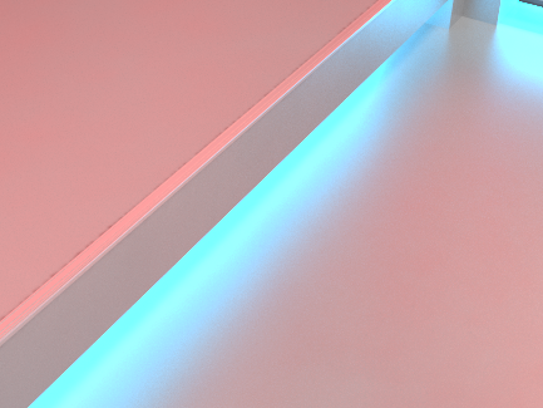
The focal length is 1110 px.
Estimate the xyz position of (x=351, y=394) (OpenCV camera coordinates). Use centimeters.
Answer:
(13, 30, 175)

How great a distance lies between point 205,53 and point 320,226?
0.40m

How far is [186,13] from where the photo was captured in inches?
90.2

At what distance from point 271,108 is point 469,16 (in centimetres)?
114

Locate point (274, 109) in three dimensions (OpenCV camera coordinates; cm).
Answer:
(1, -17, 201)

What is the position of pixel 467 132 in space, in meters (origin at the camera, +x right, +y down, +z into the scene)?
(0.43, -0.16, 2.44)

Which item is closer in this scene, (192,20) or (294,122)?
(294,122)

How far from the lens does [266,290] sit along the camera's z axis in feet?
6.42

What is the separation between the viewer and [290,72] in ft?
6.89

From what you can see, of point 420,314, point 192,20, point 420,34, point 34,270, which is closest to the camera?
point 34,270

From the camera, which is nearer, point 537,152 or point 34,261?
point 34,261

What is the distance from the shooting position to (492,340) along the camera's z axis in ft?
6.15

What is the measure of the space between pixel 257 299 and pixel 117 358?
0.89ft

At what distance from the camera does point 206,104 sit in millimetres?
1981

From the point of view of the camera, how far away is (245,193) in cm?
201

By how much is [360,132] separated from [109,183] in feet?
2.64

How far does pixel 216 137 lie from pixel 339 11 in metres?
0.58

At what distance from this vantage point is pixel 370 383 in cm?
178

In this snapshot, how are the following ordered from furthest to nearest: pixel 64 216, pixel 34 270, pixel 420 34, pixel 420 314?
pixel 420 34
pixel 420 314
pixel 64 216
pixel 34 270

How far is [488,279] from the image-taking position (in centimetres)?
201

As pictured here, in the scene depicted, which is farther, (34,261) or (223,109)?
(223,109)

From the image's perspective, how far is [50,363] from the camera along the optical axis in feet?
5.20

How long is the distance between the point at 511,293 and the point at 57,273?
2.74 feet
